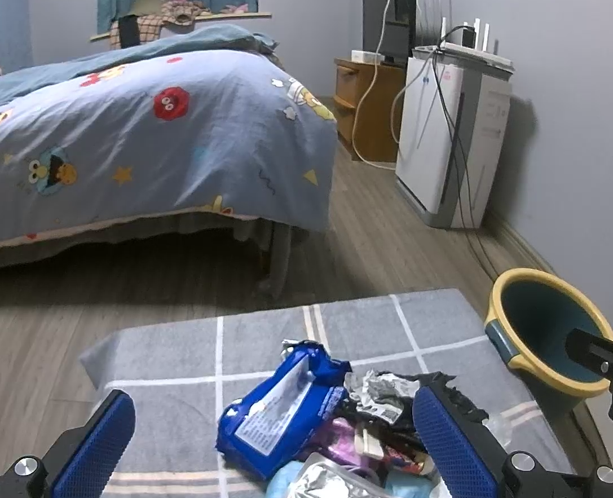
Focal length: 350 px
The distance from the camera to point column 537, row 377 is 0.349 m.
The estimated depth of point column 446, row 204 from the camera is 1.128 m.
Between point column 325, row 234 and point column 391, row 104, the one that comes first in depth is point column 325, row 234.
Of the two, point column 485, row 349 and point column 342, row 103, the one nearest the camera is point column 485, row 349.
